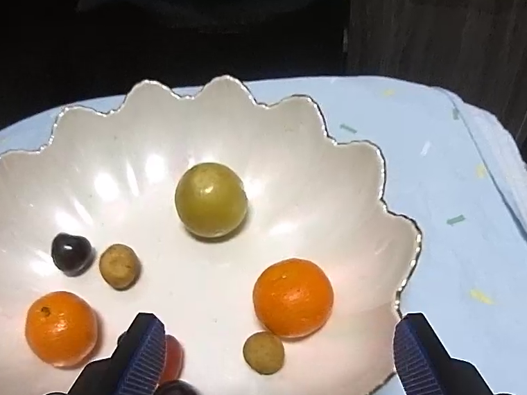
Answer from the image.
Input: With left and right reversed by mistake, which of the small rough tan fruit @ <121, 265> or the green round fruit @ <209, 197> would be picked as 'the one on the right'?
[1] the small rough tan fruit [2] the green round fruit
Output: [1] the small rough tan fruit
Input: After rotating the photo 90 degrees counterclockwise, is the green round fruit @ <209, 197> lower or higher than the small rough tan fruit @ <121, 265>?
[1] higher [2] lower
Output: [1] higher
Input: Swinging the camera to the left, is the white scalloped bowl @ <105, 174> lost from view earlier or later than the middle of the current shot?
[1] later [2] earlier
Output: [1] later
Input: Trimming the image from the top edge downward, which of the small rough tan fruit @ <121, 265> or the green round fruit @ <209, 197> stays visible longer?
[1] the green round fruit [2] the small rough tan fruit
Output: [2] the small rough tan fruit
